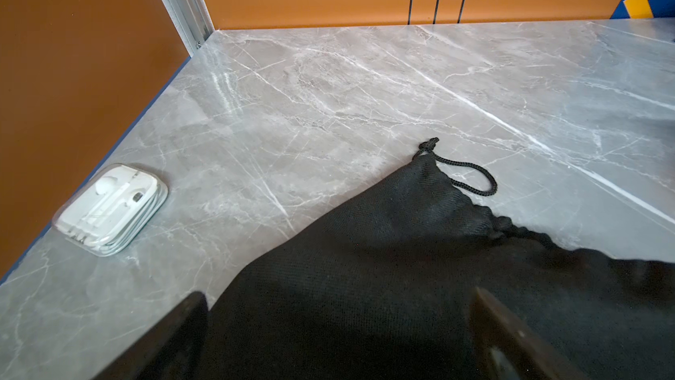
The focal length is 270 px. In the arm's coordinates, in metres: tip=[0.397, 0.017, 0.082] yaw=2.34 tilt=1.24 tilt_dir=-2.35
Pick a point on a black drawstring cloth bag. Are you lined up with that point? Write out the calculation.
Black drawstring cloth bag: pixel (378, 249)
Where the gripper would land if it went straight down: (343, 328)
Offset right in the picture ≈ 0.019 m
Offset up in the picture ≈ 0.037 m
Picture right, in the arm's axes = (cos(yaw), sin(yaw)) = (cos(2.34), sin(2.34)) = (-0.696, 0.718)
Picture up, in the arm's axes = (-sin(yaw), cos(yaw)) = (-0.718, -0.696)
Move = offset right * picture right + offset up * picture up = 0.019 * (-0.696, 0.718) + 0.037 * (-0.718, -0.696) = (-0.040, -0.012) m
Target = tip + move = (0.397, 0.017) + (-0.040, -0.012) = (0.357, 0.005) m
Distance to move = sqrt((-0.040)^2 + (-0.012)^2) = 0.042 m
Lined up (within 0.02 m)? 0.042 >= 0.02, so no
